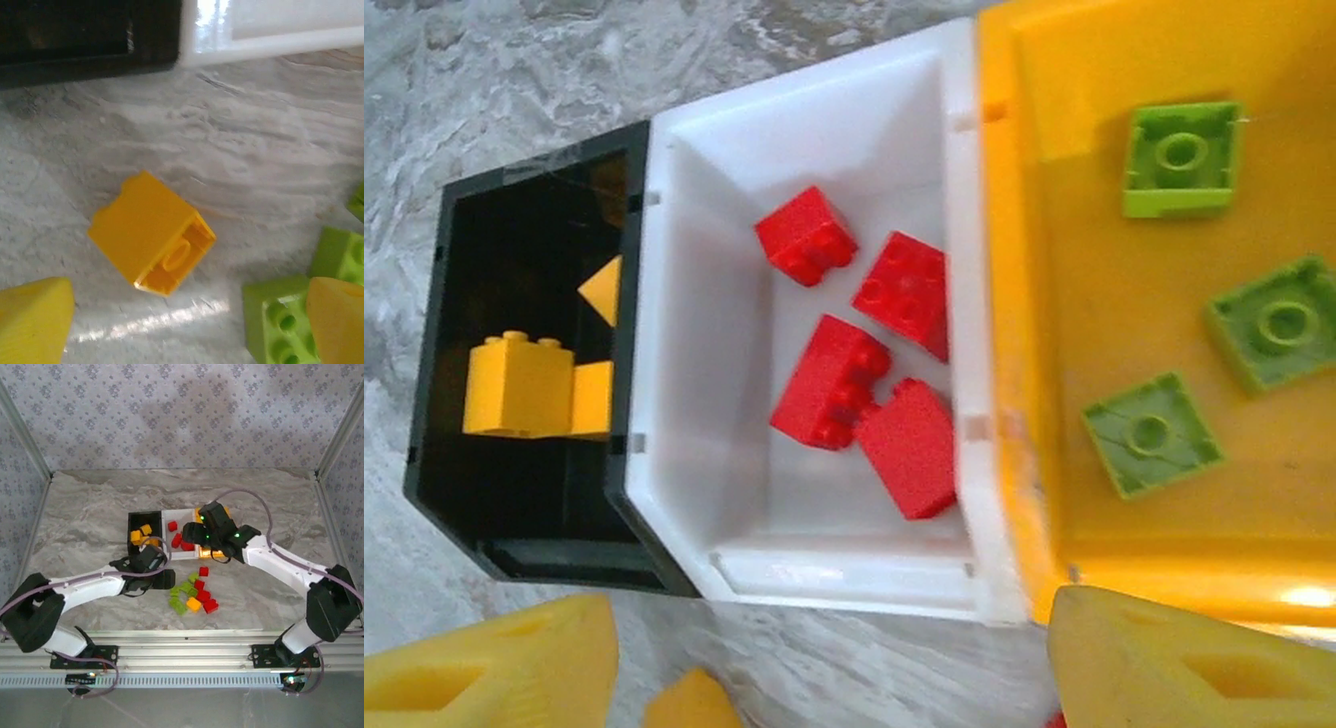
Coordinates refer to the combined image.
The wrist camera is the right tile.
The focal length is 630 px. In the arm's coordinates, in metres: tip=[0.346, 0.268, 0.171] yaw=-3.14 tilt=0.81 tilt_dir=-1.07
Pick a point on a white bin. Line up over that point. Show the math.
White bin: pixel (792, 543)
Spot straight below the gripper: (987, 580)
Offset right in the image ≈ -0.076 m
Offset up in the image ≈ 0.011 m
Image right, in the arm's axes = (cos(yaw), sin(yaw)) = (cos(-3.14), sin(-3.14)) = (-1.000, -0.002)
Image up, in the arm's axes = (-sin(yaw), cos(yaw)) = (0.002, -1.000)
Move = offset right × image right + offset up × image up = -0.076 × (-1.000, -0.002) + 0.011 × (0.002, -1.000) = (0.076, -0.011) m
Target = tip + move = (0.346, 0.268) + (0.076, -0.011) = (0.422, 0.257) m
Length of the move = √(0.076² + (-0.011)²) = 0.077 m
Lined up before moving (within 0.02 m)? 0.077 ≥ 0.02, so no
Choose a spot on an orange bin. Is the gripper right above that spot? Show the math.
Orange bin: pixel (1065, 320)
Spot straight below the gripper: (987, 580)
Offset right in the image ≈ 0.026 m
Offset up in the image ≈ 0.089 m
Image right, in the arm's axes = (cos(yaw), sin(yaw)) = (cos(-3.14), sin(-3.14)) = (-1.000, -0.002)
Image up, in the arm's axes = (-sin(yaw), cos(yaw)) = (0.002, -1.000)
Move = offset right × image right + offset up × image up = 0.026 × (-1.000, -0.002) + 0.089 × (0.002, -1.000) = (-0.026, -0.089) m
Target = tip + move = (0.346, 0.268) + (-0.026, -0.089) = (0.320, 0.179) m
Length of the move = √((-0.026)² + (-0.089)²) = 0.093 m
Lined up (within 0.02 m)? 0.093 ≥ 0.02, so no
